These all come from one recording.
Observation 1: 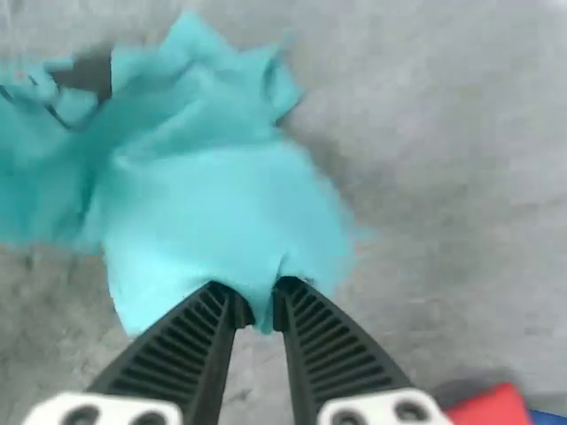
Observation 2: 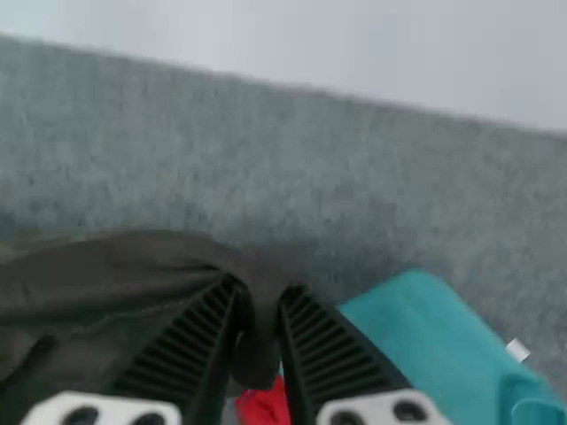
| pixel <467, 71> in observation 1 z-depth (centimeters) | 26.9 |
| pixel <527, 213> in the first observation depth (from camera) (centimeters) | 28.3 |
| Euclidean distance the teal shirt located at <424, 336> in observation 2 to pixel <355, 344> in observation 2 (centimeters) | 21.5 |
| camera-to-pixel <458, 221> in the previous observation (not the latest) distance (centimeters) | 27.5 |
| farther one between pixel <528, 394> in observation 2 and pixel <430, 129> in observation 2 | pixel <430, 129> in observation 2 |
